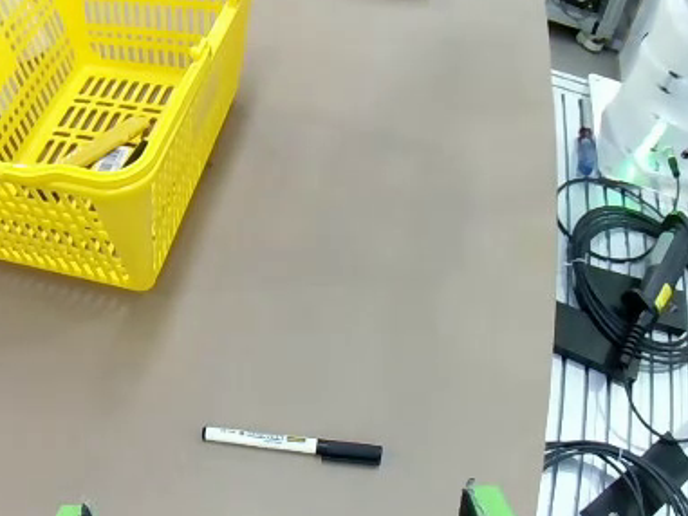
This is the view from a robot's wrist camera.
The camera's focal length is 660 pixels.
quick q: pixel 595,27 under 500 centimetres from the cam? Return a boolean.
true

